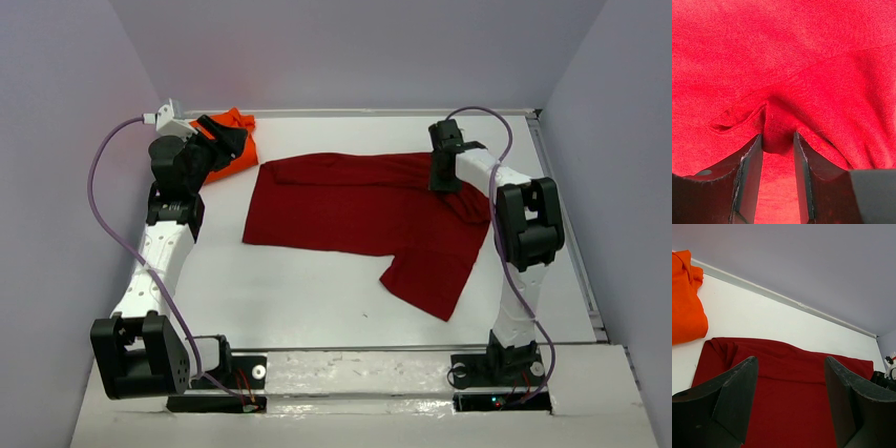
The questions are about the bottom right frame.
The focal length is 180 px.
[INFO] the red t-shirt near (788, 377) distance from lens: 47 centimetres
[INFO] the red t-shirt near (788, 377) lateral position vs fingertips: 2 centimetres to the left
